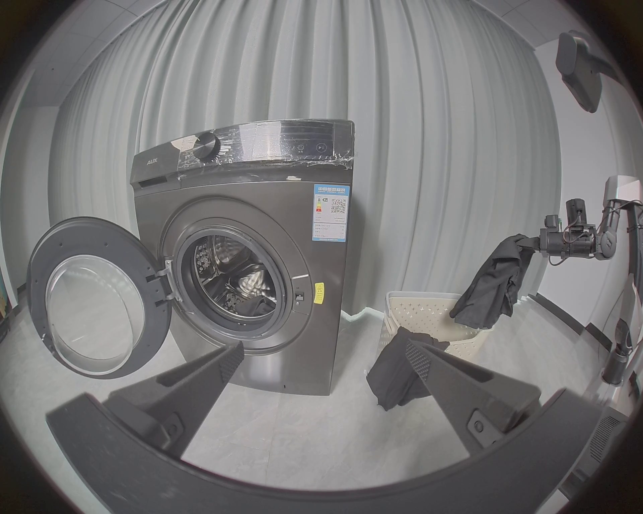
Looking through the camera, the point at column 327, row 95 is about 63.7 centimeters away.
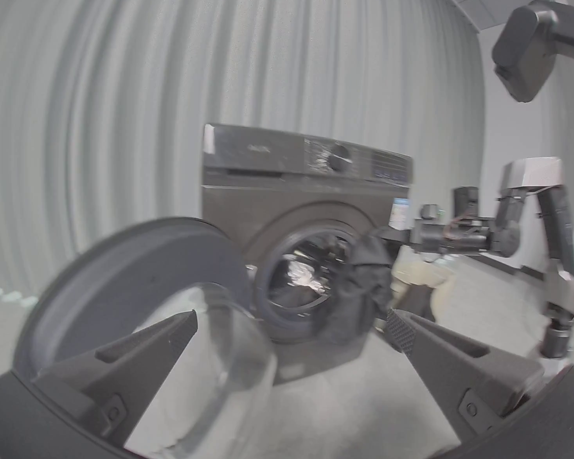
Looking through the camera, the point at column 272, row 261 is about 48.4 centimeters away.
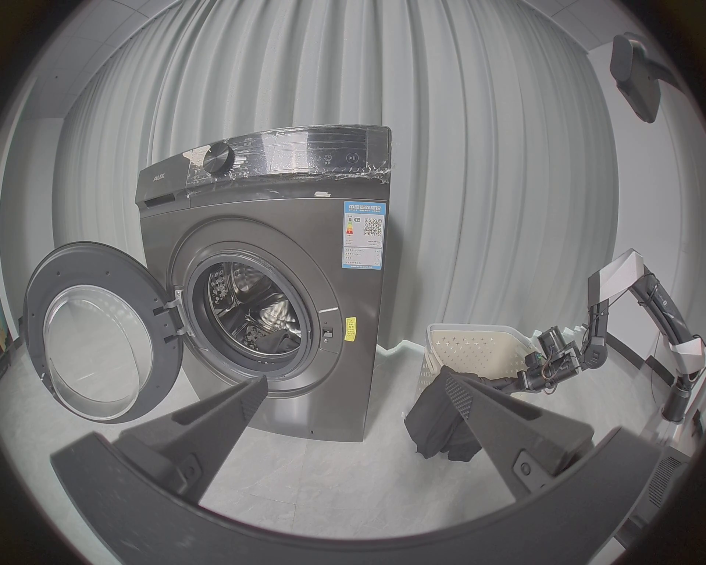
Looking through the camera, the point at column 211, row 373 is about 43.5 centimeters away.
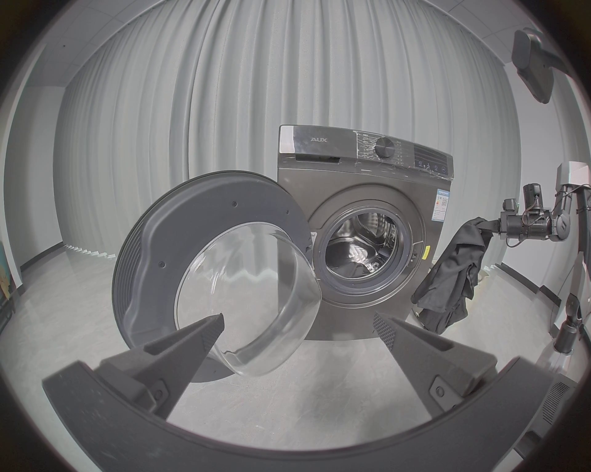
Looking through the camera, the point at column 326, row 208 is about 46.1 centimeters away.
